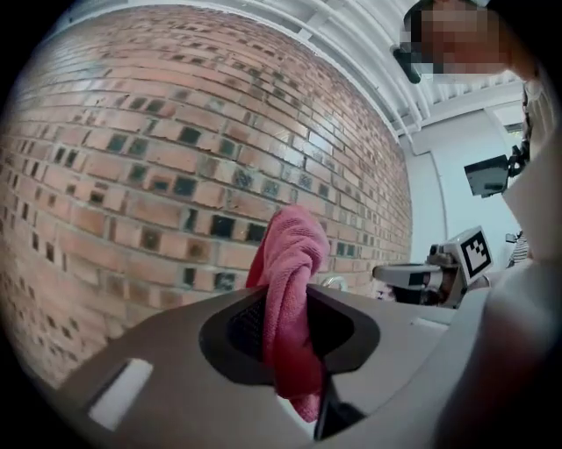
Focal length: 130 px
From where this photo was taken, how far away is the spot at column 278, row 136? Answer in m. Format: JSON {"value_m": 0.346}
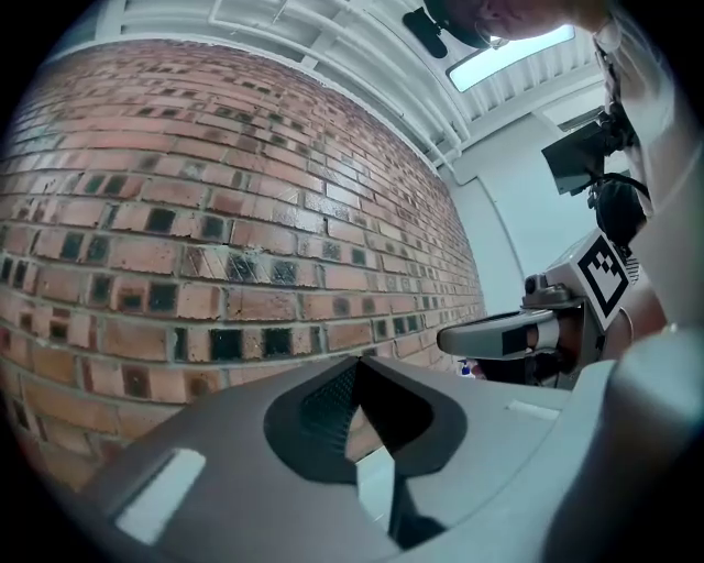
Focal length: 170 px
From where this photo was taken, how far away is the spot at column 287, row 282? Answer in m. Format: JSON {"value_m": 0.283}
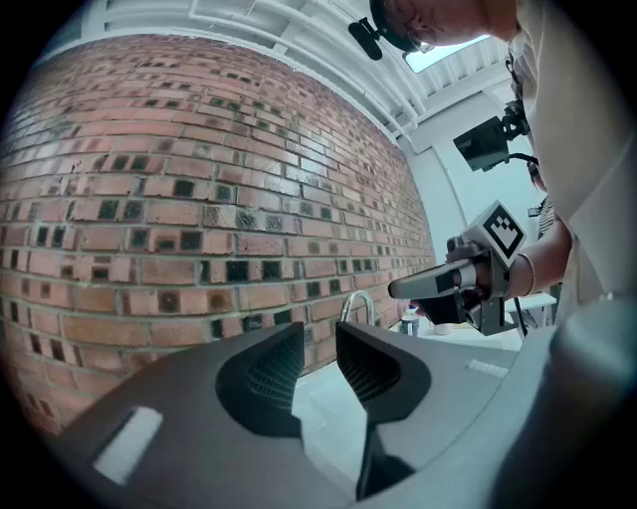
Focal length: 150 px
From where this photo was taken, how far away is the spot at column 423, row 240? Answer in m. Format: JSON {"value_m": 1.136}
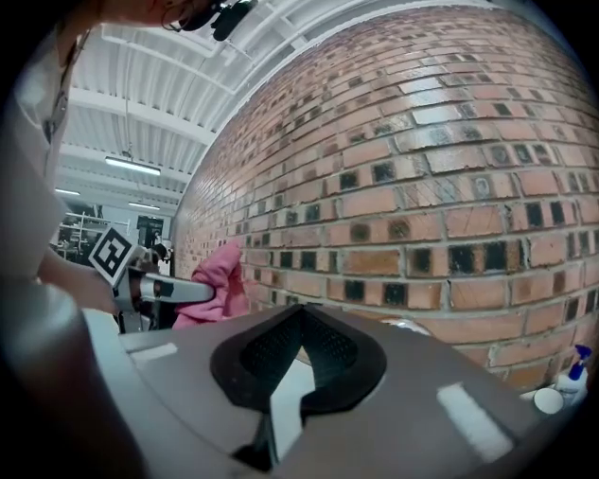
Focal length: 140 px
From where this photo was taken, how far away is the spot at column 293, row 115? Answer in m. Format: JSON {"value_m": 0.460}
